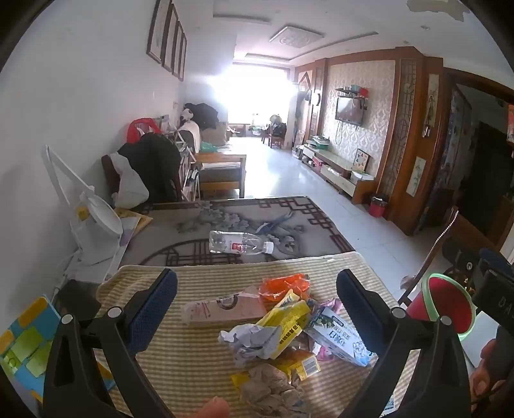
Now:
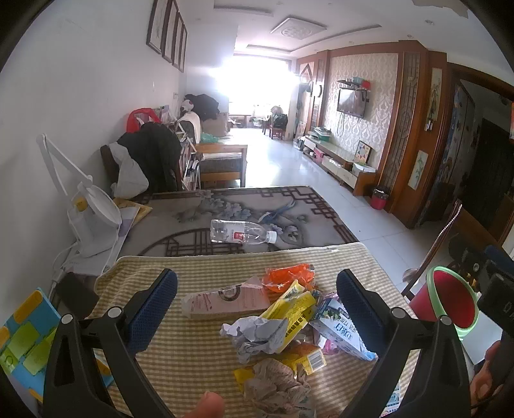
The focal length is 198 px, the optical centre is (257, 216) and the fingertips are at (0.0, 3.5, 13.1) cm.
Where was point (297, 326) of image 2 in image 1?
[292, 333]
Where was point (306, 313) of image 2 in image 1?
[301, 320]
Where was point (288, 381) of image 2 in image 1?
[282, 385]
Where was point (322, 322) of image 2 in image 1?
[316, 330]
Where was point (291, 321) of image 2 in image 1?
[286, 329]
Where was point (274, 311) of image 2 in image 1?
[270, 319]
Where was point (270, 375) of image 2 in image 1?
[265, 379]
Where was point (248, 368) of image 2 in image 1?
[245, 373]
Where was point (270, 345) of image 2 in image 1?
[264, 351]
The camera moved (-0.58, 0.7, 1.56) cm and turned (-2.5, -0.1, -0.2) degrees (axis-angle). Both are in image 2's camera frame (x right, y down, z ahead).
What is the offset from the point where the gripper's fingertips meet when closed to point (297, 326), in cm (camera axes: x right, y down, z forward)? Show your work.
Same point in image 1: (292, 333)
Lens distortion: too large to triangulate
Depth by eye ~ 27.6 cm
Right of the camera ~ 6.4 cm
Down from the camera ~ 17.5 cm
Offset = (right, down, depth) - fingertips = (6.4, 17.5, 27.6) - (0.0, 3.5, 13.1) = (6.4, 14.0, 14.5) cm
Between the fingers? no
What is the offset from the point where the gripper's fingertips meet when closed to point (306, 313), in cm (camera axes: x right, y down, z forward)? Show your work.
Same point in image 1: (301, 320)
Lens distortion: too large to triangulate
Depth by eye ~ 29.6 cm
Right of the camera ~ 8.3 cm
Down from the camera ~ 16.1 cm
Offset = (right, down, depth) - fingertips = (8.3, 16.1, 29.6) - (0.0, 3.5, 13.1) = (8.3, 12.6, 16.5) cm
Between the fingers? no
